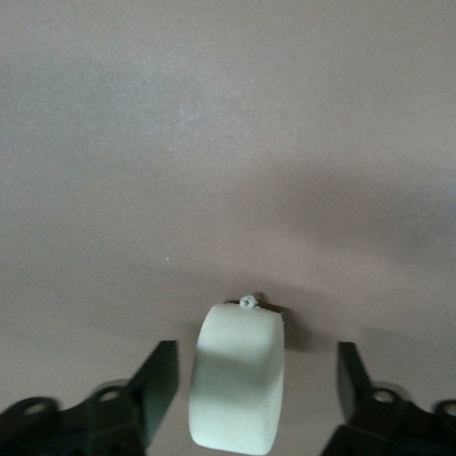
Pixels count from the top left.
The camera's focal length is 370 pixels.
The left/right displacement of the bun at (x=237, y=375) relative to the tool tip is 5 mm left.
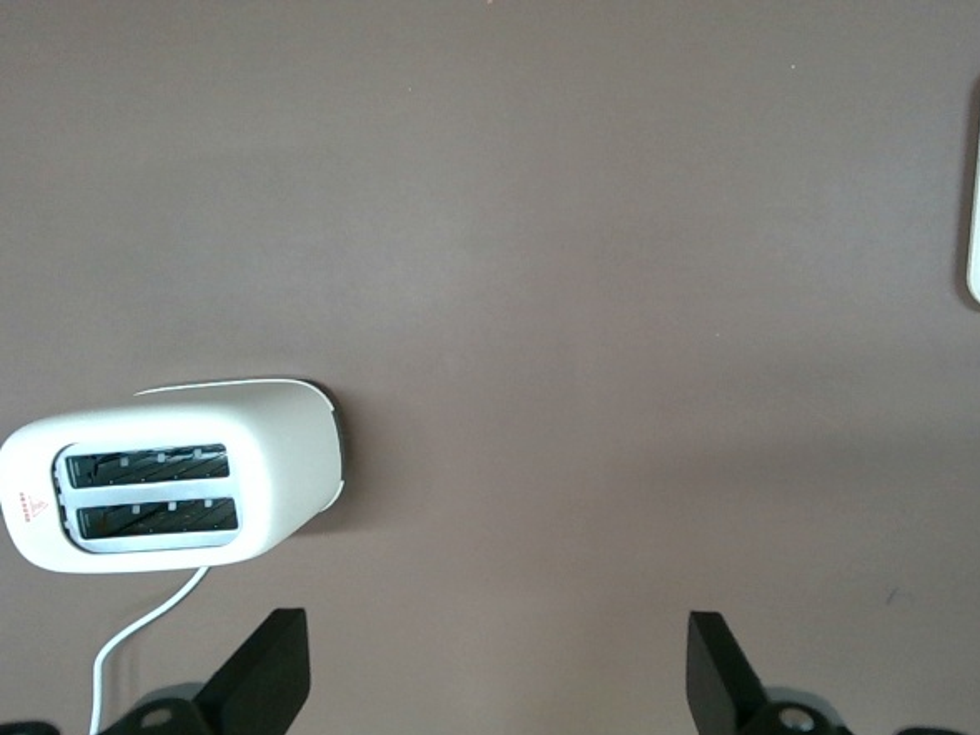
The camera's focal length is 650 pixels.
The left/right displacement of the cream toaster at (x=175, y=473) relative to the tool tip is 275 mm left.
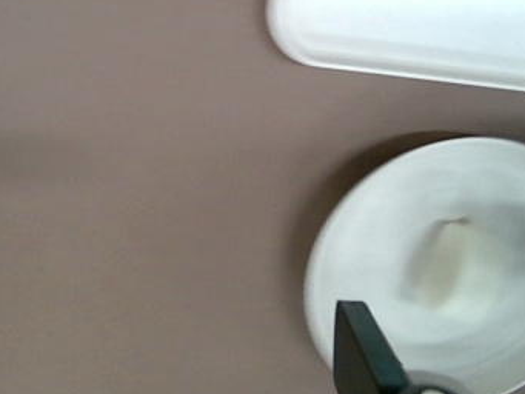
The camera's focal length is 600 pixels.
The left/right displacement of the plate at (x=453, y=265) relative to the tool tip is 184 mm right.
